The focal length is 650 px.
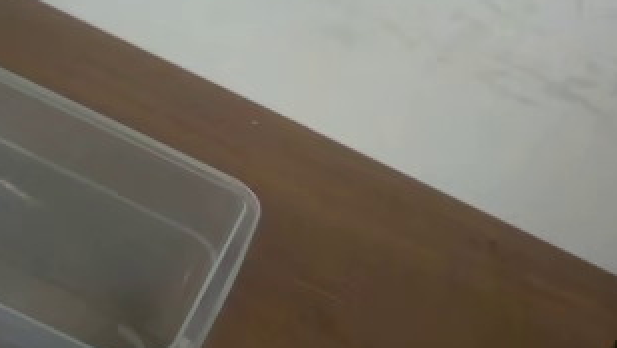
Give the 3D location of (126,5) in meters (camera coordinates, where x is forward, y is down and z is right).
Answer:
(0.626, -0.168, -0.182)

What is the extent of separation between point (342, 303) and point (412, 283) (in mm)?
80

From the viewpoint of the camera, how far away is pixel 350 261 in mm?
476

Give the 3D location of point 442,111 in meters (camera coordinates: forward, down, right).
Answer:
(0.621, -0.059, 0.123)

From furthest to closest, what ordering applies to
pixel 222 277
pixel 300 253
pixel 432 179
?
pixel 432 179
pixel 300 253
pixel 222 277

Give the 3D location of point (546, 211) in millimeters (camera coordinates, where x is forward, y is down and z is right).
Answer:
(652, 35, 226)

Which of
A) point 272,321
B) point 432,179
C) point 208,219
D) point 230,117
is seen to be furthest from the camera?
point 432,179

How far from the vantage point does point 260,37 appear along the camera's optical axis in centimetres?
61.7

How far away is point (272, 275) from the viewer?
16.63 inches

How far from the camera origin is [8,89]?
28.7 centimetres

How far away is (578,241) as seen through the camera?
2.170ft

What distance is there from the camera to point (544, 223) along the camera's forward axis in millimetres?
658

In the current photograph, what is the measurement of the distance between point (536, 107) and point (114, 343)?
443 mm

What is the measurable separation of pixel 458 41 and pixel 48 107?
1.331ft

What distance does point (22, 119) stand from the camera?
0.960ft

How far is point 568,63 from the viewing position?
1.934ft

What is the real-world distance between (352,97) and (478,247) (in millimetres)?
178

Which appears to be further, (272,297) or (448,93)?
(448,93)

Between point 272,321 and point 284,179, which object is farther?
point 284,179

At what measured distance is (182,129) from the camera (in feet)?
1.756

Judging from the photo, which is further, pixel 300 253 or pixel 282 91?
pixel 282 91

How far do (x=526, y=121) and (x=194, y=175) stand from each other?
0.415 meters

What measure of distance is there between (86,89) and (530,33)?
384 mm
